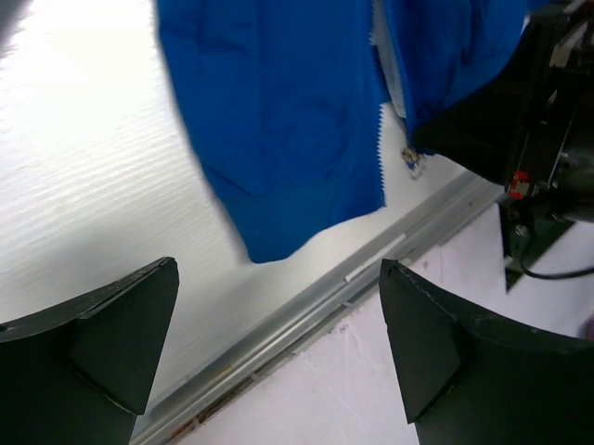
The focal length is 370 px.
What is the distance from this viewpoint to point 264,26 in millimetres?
181

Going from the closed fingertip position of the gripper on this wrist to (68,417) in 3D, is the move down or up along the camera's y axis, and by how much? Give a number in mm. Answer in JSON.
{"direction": "down", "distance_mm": 25}

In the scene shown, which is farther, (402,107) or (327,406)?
(327,406)

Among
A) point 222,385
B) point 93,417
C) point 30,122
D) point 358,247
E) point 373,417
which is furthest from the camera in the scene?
point 373,417

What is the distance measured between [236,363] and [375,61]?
23.7 cm

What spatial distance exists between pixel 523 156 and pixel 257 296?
0.188 m

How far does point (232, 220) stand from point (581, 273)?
0.354 metres

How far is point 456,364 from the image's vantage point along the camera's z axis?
0.261ft

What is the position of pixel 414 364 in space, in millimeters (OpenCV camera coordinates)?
(37, 41, 106)

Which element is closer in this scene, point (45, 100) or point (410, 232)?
point (45, 100)

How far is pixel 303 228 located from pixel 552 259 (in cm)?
41.2

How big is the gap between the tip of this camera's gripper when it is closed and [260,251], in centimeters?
7.2

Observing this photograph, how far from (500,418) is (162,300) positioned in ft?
0.358

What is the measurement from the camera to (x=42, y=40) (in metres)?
0.167

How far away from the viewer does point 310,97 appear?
204 millimetres

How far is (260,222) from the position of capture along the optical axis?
0.216 metres

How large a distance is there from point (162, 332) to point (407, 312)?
8.7 cm

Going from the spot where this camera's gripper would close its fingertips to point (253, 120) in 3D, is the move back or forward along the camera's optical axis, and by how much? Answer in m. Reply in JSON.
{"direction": "forward", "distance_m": 0.055}

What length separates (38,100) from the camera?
17.1 cm

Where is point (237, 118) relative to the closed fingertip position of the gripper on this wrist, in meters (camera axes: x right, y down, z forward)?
(-0.024, -0.077, 0.052)

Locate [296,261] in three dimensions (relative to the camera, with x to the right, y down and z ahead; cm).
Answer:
(0.5, 2.6, 26.4)

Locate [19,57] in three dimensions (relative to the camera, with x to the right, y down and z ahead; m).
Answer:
(-0.123, -0.077, 0.165)

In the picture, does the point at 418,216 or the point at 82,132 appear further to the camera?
the point at 418,216

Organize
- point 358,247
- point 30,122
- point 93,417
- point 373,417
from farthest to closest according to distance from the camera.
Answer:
point 373,417
point 358,247
point 30,122
point 93,417

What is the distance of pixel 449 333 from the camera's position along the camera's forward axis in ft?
0.271

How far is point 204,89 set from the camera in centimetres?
19.5

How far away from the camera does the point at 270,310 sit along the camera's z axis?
0.261 meters
